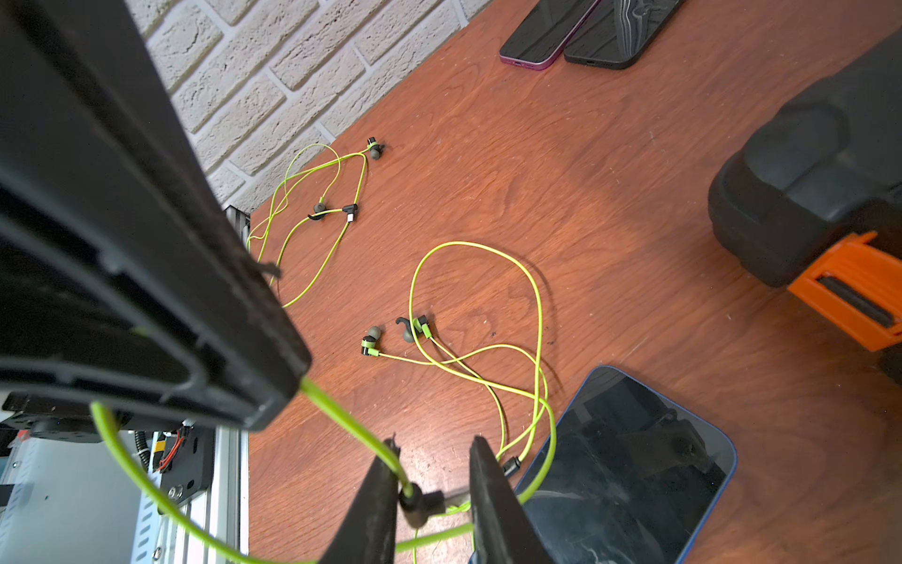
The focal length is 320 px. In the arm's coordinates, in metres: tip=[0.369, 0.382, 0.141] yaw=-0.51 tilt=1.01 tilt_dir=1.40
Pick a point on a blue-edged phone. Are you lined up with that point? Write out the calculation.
Blue-edged phone: at (643, 466)
Spot straight below the gripper: (530, 454)
Offset right in the image ≈ 0.058 m
Offset up in the image ≈ -0.004 m
Image right, in the arm's axes = (cos(yaw), sin(yaw)) = (cos(-0.51), sin(-0.51)) = (0.873, -0.488)
Image up, in the arm's axes = (-sin(yaw), cos(yaw)) = (0.488, 0.873)
Move = offset right × image right + offset up × image up = 0.058 × (0.873, -0.488) + (-0.004) × (0.488, 0.873) = (0.049, -0.032) m
New position = tip + move = (0.369, 0.382) + (0.049, -0.032) = (0.418, 0.350) m
Distance to move = √(0.049² + (-0.032)²) = 0.059 m
Lined up (within 0.02 m)? 0.059 ≥ 0.02, so no
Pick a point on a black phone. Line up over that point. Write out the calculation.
Black phone: at (621, 26)
Spot straight below the gripper: (530, 454)
Offset right in the image ≈ 0.119 m
Offset up in the image ≈ 0.310 m
Image right, in the arm's axes = (cos(yaw), sin(yaw)) = (cos(-0.51), sin(-0.51)) = (0.873, -0.488)
Image up, in the arm's axes = (-sin(yaw), cos(yaw)) = (0.488, 0.873)
Move = offset right × image right + offset up × image up = 0.119 × (0.873, -0.488) + 0.310 × (0.488, 0.873) = (0.255, 0.213) m
New position = tip + move = (0.369, 0.382) + (0.255, 0.213) = (0.624, 0.595) m
Distance to move = √(0.255² + 0.213²) = 0.332 m
Lined up before the move (within 0.02 m)? 0.332 ≥ 0.02, so no
